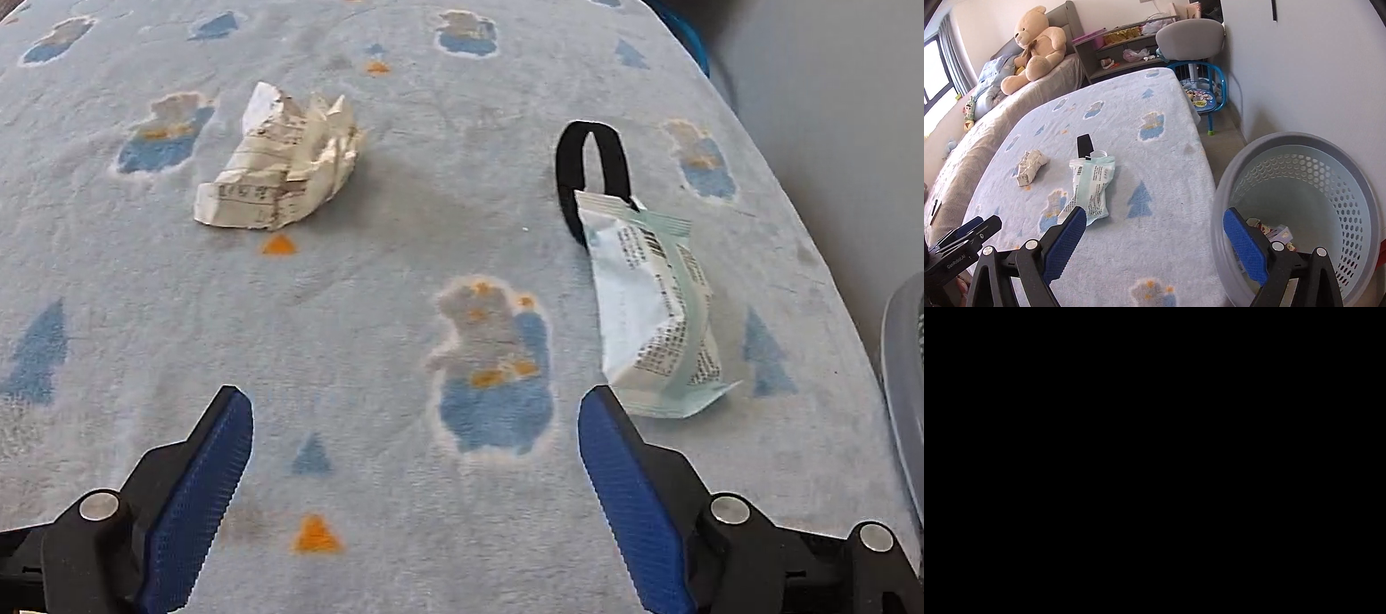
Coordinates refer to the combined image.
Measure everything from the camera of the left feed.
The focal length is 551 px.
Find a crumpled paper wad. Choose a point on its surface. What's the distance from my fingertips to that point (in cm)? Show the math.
Where the fingertips would meet: at (414, 413), depth ≈ 13.1 cm
Crumpled paper wad: at (284, 170), depth ≈ 24.4 cm
Ahead = object depth − fingertip depth = 24.4 − 13.1 = 11.3 cm
Right of the fingertips ≈ -6.0 cm
Down from the fingertips ≈ -8.0 cm
Straight-line distance = √(ahead² + right² + down²) = √(11.3² + (-6.0)² + (-8.0)²) = 15.1 cm
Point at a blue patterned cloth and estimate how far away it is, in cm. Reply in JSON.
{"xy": [145, 374], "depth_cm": 19.8}
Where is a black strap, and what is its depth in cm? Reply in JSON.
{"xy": [587, 170], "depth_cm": 29.0}
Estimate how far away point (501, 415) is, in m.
0.21
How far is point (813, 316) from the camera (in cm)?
25.9
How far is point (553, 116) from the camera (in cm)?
34.4
